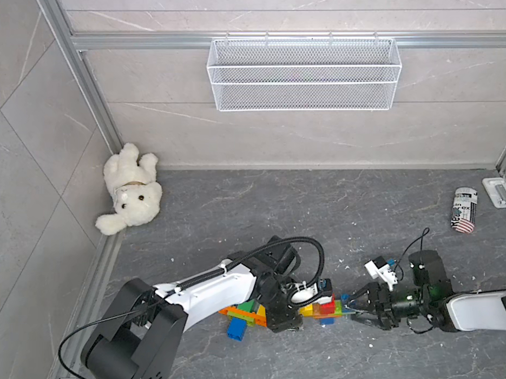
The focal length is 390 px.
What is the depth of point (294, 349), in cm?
87.9
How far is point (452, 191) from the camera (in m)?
1.161
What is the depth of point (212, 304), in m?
0.569
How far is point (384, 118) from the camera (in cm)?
114.2
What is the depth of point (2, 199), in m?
0.753
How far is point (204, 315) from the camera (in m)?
0.561
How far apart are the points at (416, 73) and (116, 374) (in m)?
0.929
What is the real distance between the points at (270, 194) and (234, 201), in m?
0.108
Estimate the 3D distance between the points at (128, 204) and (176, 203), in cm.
13.9
